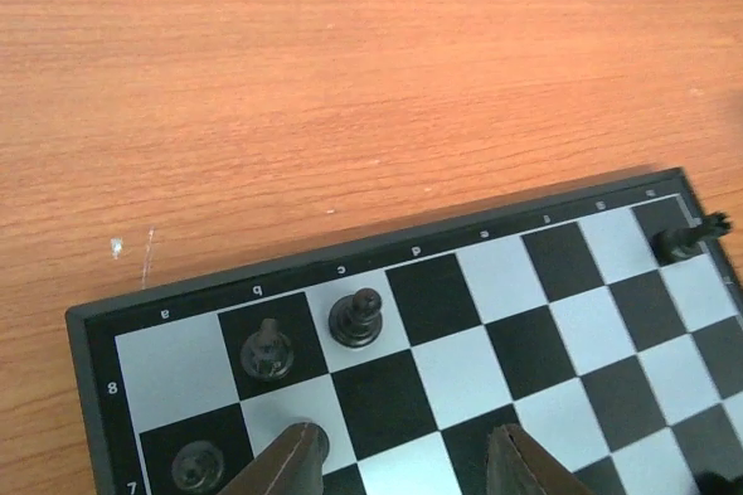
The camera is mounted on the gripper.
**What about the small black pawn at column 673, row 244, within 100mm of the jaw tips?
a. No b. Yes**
a. No

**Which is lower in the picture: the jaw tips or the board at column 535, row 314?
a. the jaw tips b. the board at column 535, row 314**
a. the jaw tips

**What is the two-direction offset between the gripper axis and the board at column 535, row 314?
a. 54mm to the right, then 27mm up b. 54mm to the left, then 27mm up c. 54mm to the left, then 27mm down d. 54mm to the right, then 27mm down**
d. 54mm to the right, then 27mm down

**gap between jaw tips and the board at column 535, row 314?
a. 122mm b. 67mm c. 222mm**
a. 122mm

